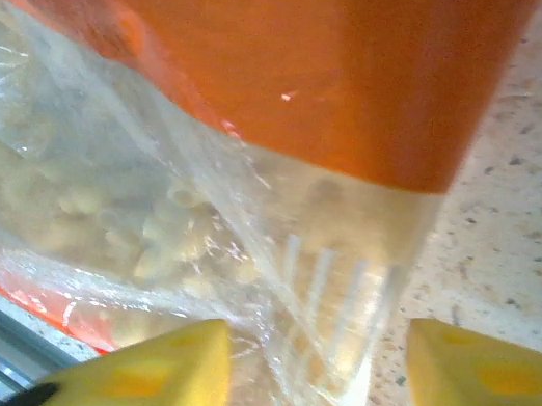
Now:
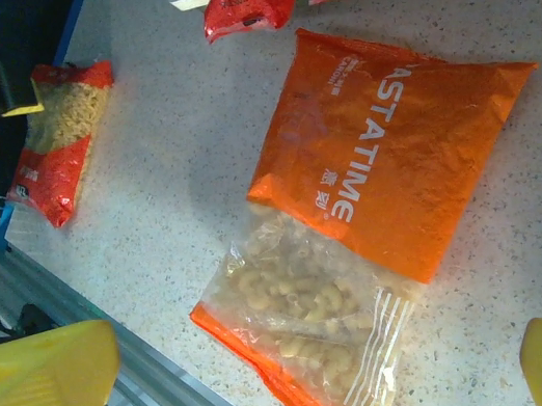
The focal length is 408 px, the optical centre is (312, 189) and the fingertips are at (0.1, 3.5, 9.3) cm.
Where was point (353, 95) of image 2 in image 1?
out of view
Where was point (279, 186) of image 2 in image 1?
out of view
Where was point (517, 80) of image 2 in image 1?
out of view
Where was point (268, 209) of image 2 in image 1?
out of view
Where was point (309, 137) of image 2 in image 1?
out of view
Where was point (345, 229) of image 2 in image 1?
[130, 23]
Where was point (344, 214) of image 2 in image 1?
out of view
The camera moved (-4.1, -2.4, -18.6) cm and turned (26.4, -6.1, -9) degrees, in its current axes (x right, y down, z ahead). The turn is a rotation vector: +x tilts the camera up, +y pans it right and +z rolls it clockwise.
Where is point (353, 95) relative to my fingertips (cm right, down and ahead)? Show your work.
Same point in image 1: out of view, so can't triangulate
Depth by eye ≈ 27.7 cm
Right of the camera = (x - centre x) * depth / focal length = (353 - 312) * 27.7 / 408 = 2.8 cm
Down from the camera = (y - centre y) * depth / focal length = (95 - 189) * 27.7 / 408 = -6.4 cm
From the fingertips = (right, down, depth) - fingertips = (2.8, -6.4, 27.7) - (0.1, 3.5, 9.3) = (2.7, -9.9, 18.4) cm
Between the fingers? no
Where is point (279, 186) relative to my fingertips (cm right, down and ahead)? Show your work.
Same point in image 1: out of view, so can't triangulate
Depth by eye ≈ 30.3 cm
Right of the camera = (x - centre x) * depth / focal length = (279 - 312) * 30.3 / 408 = -2.5 cm
Down from the camera = (y - centre y) * depth / focal length = (186 - 189) * 30.3 / 408 = -0.2 cm
From the fingertips = (right, down, depth) - fingertips = (-2.5, -0.2, 30.3) - (0.1, 3.5, 9.3) = (-2.6, -3.7, 21.0) cm
Between the fingers? no
